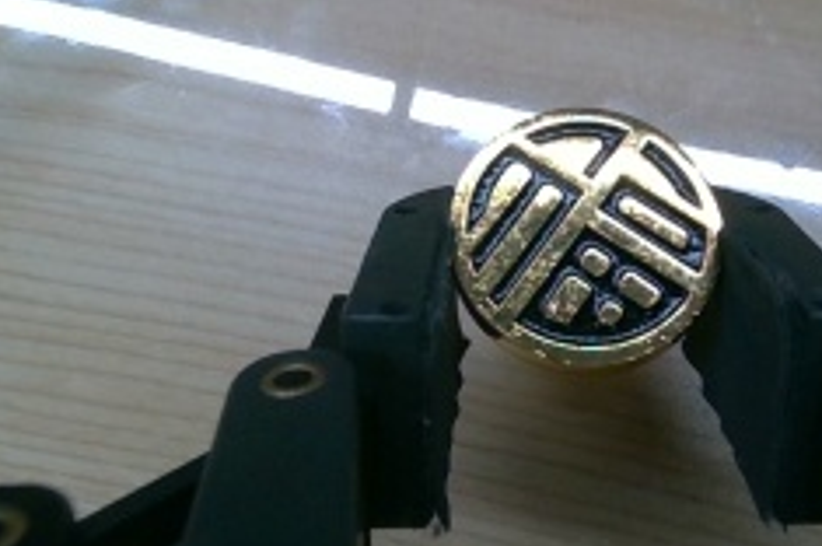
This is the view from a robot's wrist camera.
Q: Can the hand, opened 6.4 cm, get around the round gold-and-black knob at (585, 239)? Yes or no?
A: Yes.
